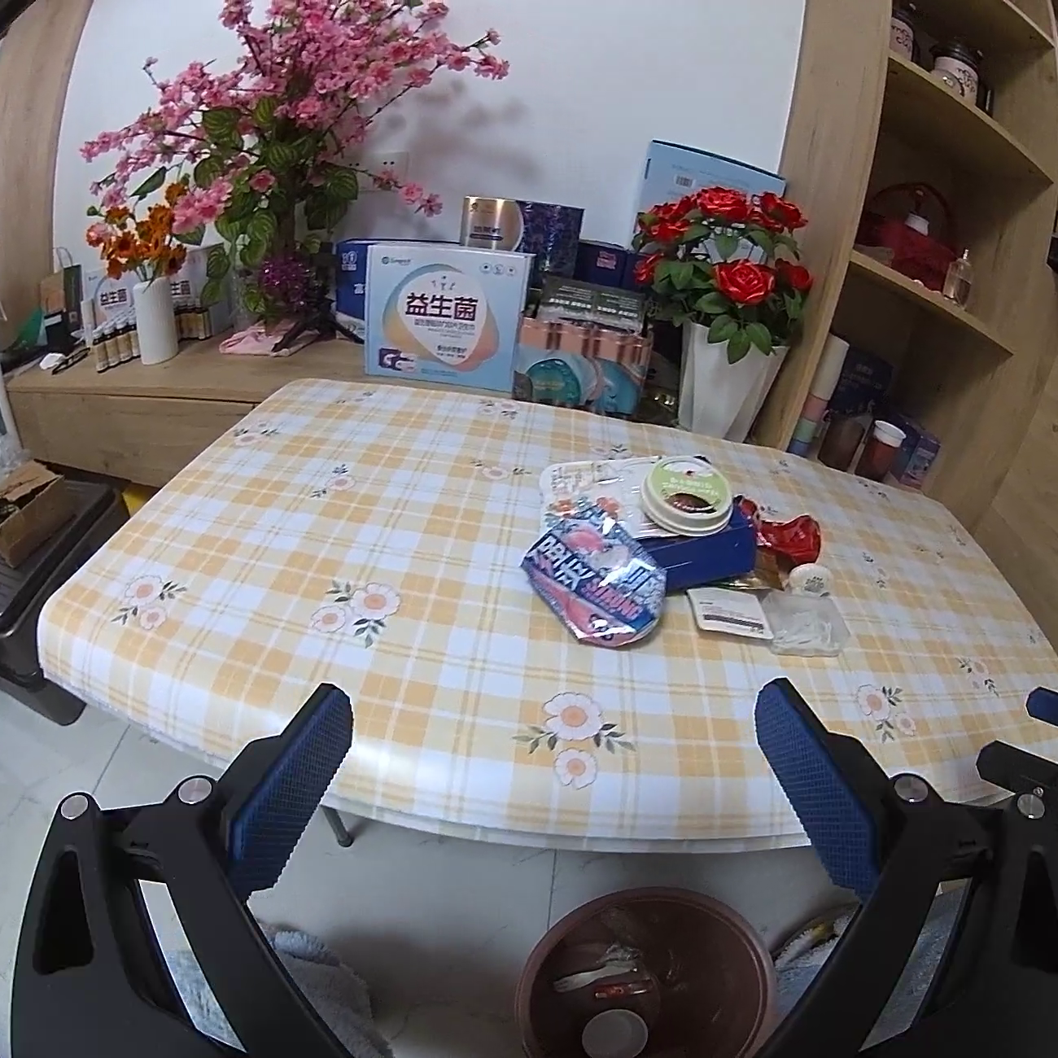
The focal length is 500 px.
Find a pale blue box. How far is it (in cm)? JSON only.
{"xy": [442, 310], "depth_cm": 74.4}
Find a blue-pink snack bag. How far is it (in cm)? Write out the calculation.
Location: (587, 567)
Endpoints: (559, 616), (639, 544)
Apparent size = sqrt((639 - 559)**2 + (616 - 544)**2) = 108 px
Actual size ~ 8.6 cm
Depth = focal length * actual size / apparent size = 500 * 8.6 / 108 = 39.8 cm
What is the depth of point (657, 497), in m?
0.427
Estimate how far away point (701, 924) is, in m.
0.411
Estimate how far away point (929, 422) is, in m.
0.822
